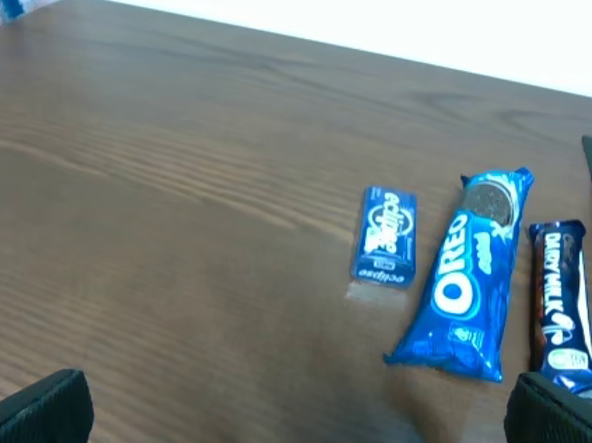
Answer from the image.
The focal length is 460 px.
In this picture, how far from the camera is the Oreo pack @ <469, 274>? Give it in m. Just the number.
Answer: 0.259
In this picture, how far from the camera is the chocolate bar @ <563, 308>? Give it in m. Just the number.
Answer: 0.265
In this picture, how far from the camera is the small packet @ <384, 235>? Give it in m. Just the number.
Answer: 0.302
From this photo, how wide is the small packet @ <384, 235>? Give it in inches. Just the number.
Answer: 1.4
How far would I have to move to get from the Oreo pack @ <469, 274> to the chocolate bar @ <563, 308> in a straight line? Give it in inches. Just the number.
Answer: 2.4
